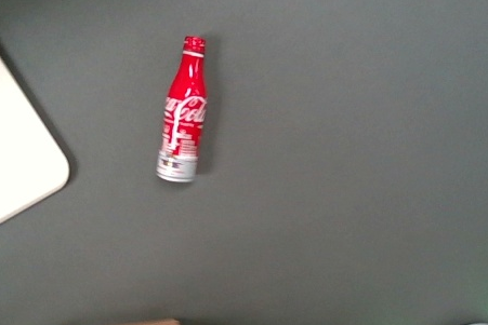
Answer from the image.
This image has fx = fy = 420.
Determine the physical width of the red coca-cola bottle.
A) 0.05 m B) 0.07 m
A)
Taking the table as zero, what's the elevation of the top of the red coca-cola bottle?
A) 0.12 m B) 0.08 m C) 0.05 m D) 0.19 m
C)
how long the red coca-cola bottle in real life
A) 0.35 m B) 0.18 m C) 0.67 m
B)
